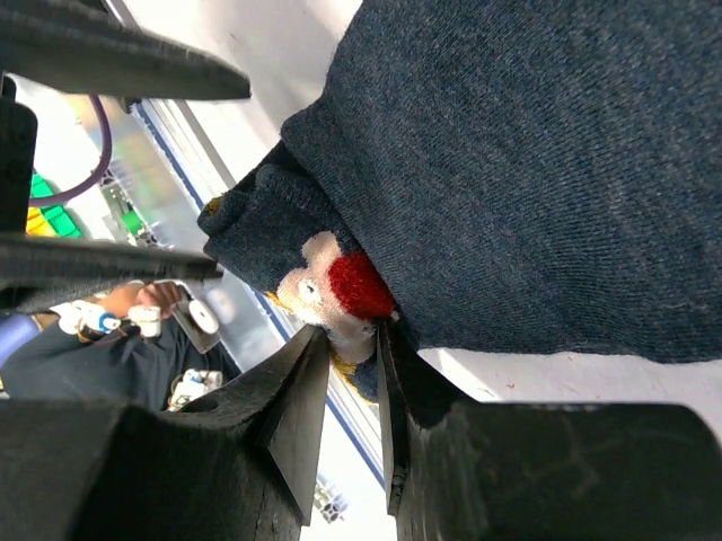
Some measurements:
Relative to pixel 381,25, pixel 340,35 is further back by 0.021 m.
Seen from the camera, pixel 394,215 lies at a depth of 0.103 m.
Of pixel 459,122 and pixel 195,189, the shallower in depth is pixel 459,122.
